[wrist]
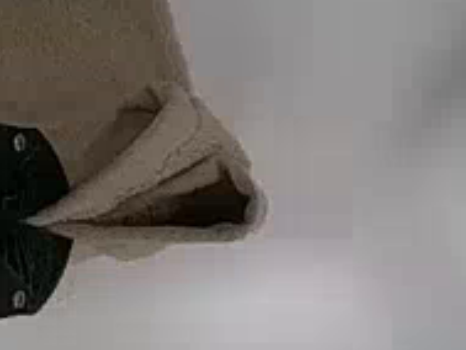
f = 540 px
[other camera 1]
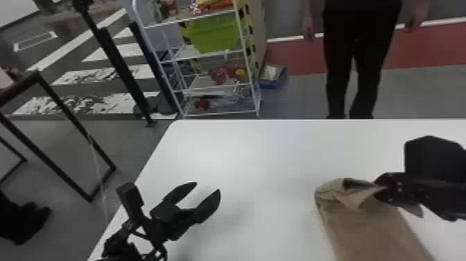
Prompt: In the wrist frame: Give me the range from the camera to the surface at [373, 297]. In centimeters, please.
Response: about 47.0 cm

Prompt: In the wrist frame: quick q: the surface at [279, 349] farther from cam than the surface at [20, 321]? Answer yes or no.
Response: yes

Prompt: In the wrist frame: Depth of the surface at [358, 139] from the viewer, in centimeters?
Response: about 40.2 cm

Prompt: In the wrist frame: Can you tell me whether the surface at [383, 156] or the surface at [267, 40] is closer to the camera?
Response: the surface at [267, 40]

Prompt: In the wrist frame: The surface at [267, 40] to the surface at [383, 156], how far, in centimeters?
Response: about 13.9 cm

